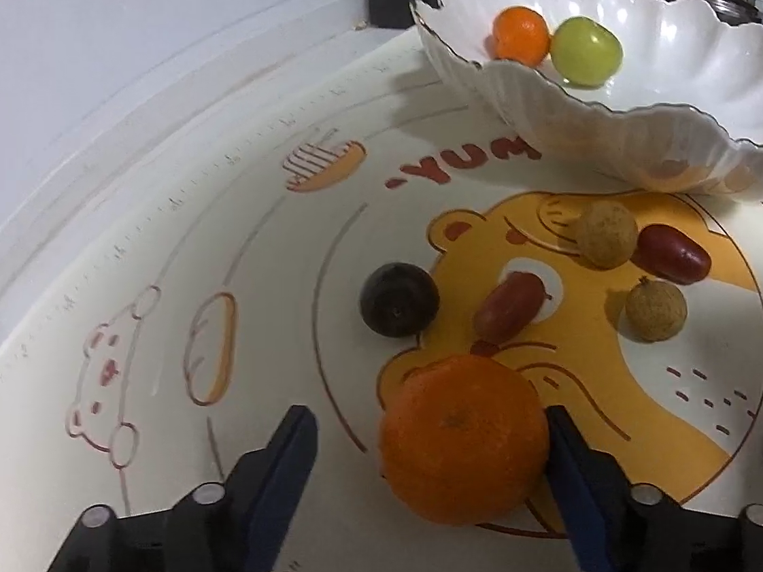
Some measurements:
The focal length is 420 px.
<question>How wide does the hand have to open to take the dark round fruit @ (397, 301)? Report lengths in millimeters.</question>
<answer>I'd estimate 27 mm.</answer>
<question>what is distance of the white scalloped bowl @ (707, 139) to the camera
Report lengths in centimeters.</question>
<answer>Around 10.9 cm.</answer>
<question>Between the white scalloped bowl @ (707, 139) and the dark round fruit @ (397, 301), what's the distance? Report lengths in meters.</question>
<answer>Somewhere around 0.122 m.</answer>
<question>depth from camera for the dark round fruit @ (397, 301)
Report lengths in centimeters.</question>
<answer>It's roughly 14.0 cm from the lens.</answer>
